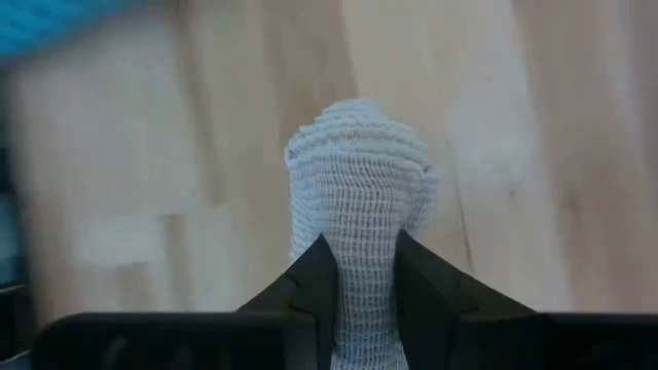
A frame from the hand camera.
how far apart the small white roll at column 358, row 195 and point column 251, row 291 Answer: roughly 13.0 cm
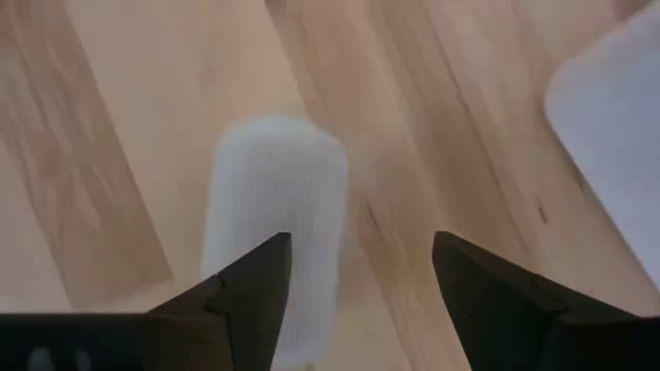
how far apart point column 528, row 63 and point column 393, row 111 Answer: roughly 7.7 cm
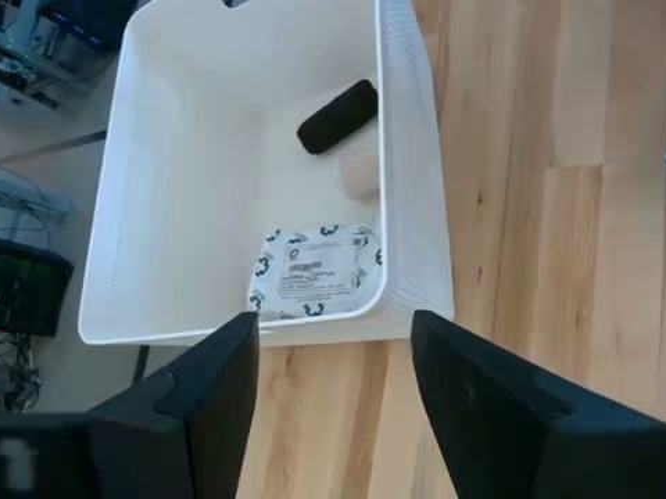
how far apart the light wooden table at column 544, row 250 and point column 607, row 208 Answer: roughly 6.0 cm
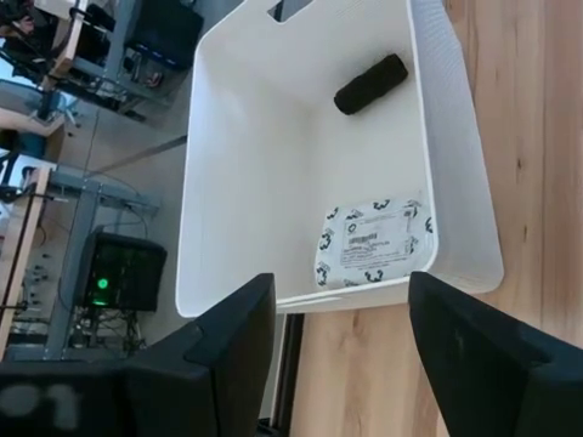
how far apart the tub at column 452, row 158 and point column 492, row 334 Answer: roughly 27.5 cm
